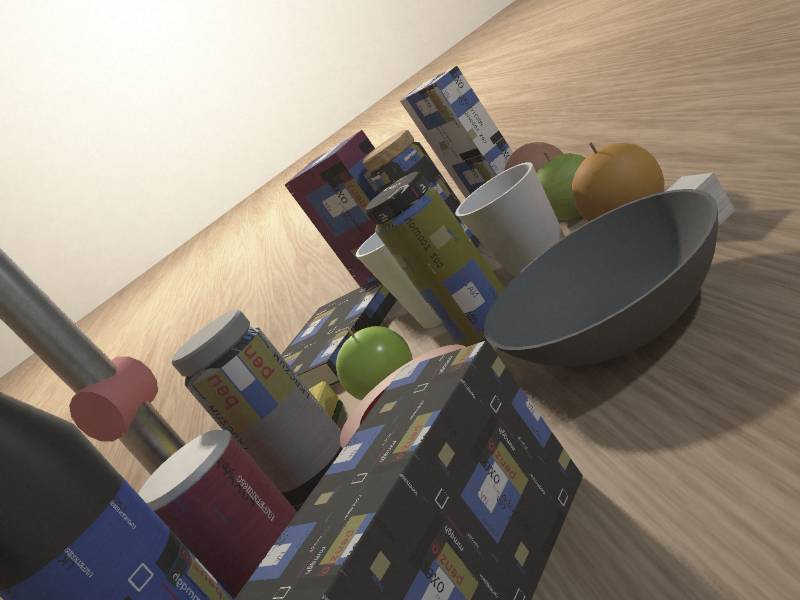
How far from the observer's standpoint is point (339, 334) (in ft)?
2.928

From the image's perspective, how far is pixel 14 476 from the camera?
37.5 cm

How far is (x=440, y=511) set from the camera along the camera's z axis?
1.226 ft

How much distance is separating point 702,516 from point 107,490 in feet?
0.910

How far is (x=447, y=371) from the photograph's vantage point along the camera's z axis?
16.85 inches

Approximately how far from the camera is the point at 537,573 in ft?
1.338

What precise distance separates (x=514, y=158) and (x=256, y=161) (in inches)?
123.70

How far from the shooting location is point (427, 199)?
66.4 cm

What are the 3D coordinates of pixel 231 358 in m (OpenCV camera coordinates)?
(-0.117, 0.041, 0.582)

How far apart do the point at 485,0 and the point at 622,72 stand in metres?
2.887

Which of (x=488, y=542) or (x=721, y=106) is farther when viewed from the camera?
(x=721, y=106)

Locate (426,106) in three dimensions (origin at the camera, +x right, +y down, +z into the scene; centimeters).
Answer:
(3.0, -21.6, 93.7)

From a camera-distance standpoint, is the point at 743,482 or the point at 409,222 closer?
the point at 743,482

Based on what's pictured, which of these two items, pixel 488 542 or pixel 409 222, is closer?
pixel 488 542

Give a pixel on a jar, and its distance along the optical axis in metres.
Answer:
(436, 256), 0.668 metres

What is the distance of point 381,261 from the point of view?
2.549ft

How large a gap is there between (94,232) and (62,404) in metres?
2.071

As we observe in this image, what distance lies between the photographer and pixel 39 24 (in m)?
3.606
